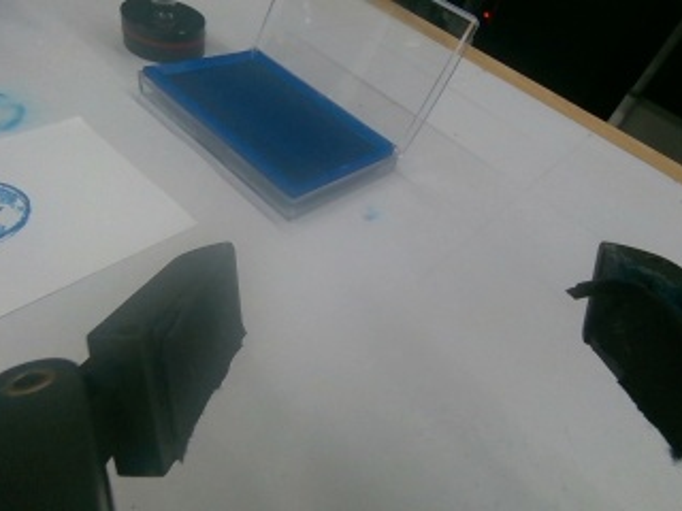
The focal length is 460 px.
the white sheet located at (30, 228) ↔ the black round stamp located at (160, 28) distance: 16.9 centimeters
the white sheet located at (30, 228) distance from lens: 20.2 centimeters
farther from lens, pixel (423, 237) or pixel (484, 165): pixel (484, 165)
